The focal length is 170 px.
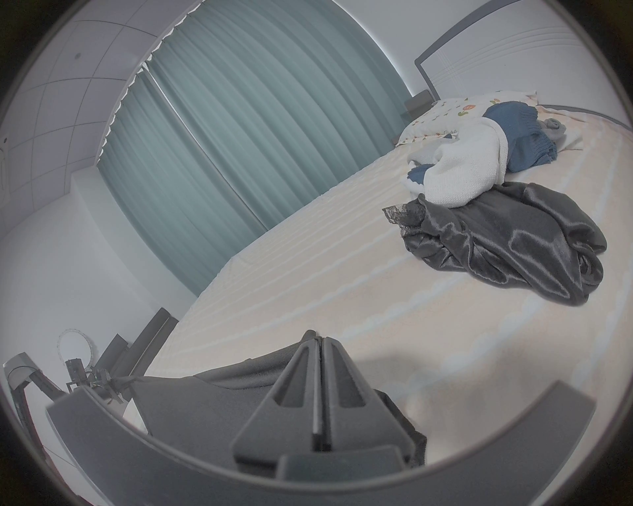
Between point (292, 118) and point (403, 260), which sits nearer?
point (403, 260)

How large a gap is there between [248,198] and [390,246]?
149.1cm

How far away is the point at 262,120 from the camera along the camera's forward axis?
44.59 inches

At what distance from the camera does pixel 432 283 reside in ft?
0.550

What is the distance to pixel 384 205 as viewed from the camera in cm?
39.1

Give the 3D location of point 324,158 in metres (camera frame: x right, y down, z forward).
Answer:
(0.067, -0.774, 1.290)

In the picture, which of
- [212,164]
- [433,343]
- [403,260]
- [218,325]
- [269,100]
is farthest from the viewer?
[212,164]

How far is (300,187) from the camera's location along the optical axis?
1.408m

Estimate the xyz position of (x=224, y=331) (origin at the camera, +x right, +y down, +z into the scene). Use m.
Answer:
(-0.238, 0.202, 0.386)

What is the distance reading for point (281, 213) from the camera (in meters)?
1.516

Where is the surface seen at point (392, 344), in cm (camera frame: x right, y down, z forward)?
(7.4, 8.8, 14.5)

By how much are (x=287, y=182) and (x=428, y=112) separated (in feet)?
3.746

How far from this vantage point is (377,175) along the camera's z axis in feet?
2.111

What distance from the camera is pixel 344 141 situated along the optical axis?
4.013 ft

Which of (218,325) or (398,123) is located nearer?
(218,325)

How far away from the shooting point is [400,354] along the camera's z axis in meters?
0.134

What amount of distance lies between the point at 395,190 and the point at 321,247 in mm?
246

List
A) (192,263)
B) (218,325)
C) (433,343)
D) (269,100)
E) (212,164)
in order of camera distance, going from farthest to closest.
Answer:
(192,263) → (212,164) → (269,100) → (218,325) → (433,343)

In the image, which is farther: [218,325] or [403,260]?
[218,325]

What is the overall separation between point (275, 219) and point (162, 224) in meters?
1.409

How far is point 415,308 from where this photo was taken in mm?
160

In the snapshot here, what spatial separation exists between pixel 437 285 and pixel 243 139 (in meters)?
1.620

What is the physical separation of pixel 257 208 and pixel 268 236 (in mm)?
559
